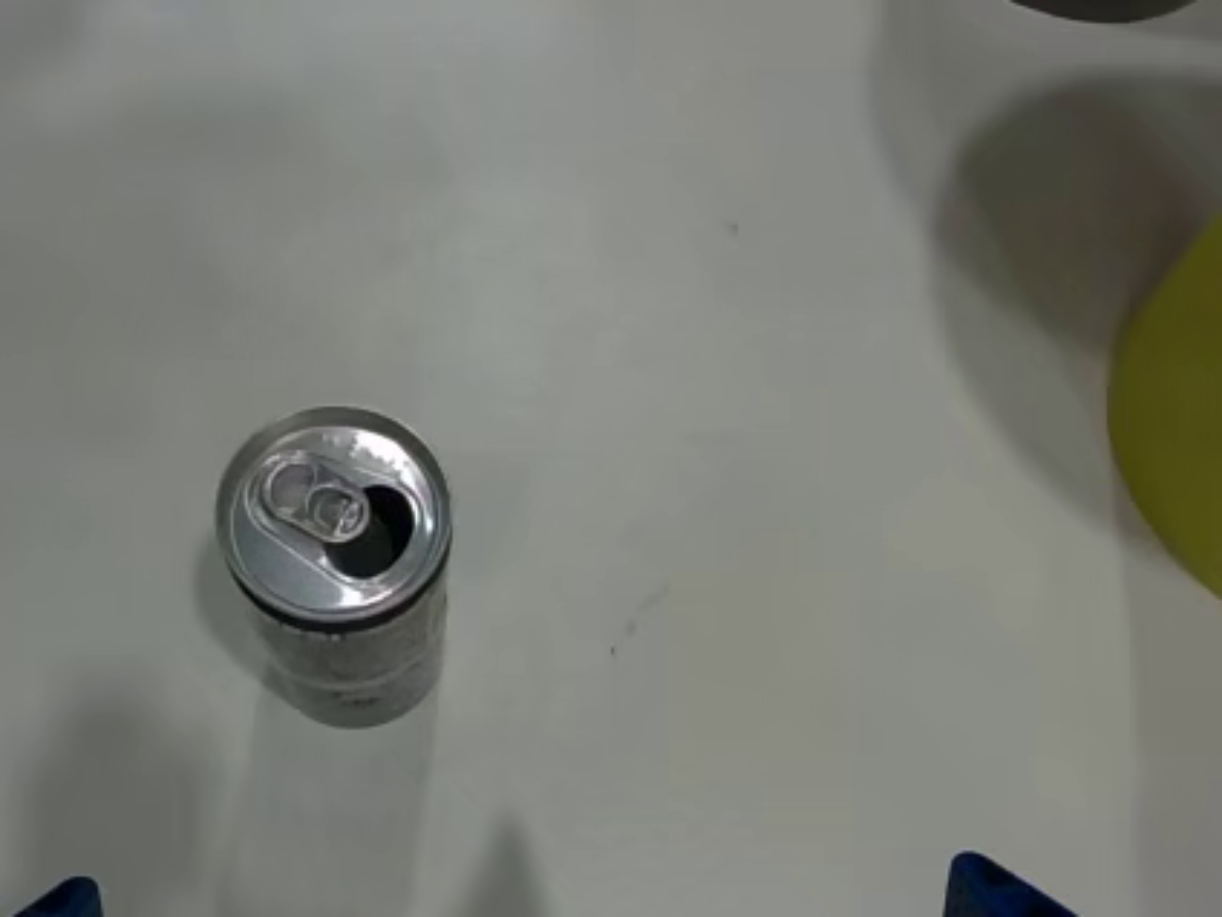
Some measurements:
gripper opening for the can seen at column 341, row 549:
4.6 cm
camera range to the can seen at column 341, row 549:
24.3 cm
